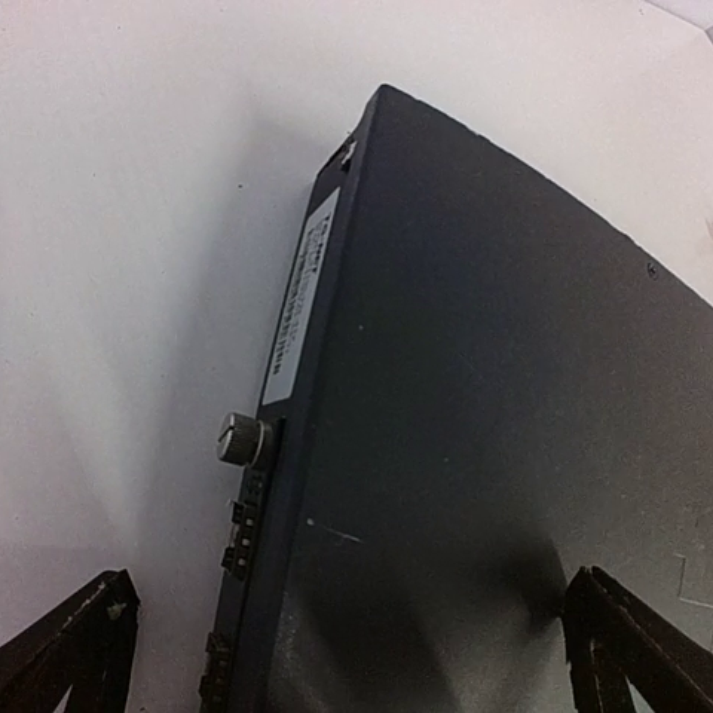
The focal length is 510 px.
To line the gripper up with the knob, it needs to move 0.020 m left.
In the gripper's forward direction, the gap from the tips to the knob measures 0.016 m.
